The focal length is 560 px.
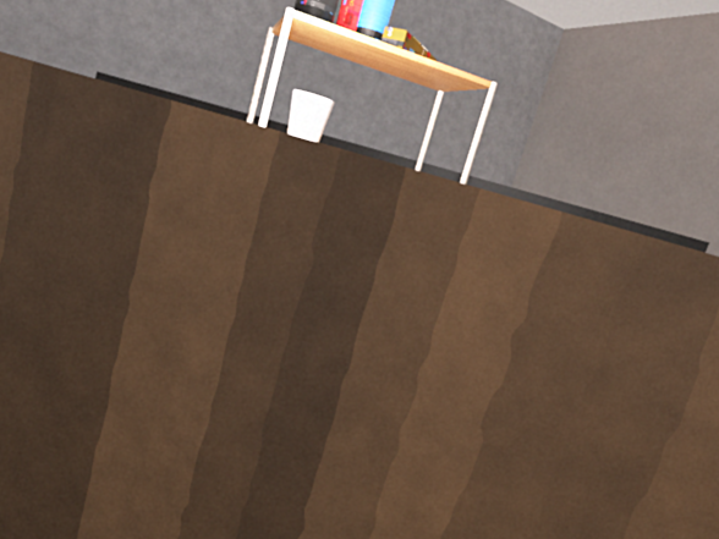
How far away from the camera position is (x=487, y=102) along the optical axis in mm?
1013

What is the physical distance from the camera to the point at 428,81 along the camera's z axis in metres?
1.134

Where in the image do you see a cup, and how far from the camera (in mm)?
(308, 115), 986 mm

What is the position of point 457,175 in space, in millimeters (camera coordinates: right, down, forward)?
(277, -265, 1574)

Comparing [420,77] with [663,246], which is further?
[420,77]

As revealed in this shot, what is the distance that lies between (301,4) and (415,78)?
279 millimetres

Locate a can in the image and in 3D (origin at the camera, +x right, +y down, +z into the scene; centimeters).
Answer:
(378, 4), at (3.3, -46.6, 97.8)

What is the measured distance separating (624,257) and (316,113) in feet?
2.271

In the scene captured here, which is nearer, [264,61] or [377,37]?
[377,37]

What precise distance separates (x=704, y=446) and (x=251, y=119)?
962mm

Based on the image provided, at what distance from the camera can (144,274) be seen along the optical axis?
1.849 ft

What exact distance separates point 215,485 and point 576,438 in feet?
1.128

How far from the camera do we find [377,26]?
98.7 centimetres

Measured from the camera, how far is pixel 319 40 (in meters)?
1.030

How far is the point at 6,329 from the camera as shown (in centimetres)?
64.1

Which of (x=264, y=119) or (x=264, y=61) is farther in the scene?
(x=264, y=61)

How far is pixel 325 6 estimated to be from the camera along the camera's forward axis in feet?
3.283

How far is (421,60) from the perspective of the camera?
96.3cm

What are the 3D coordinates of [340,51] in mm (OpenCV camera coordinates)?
(-37, -424, 1084)
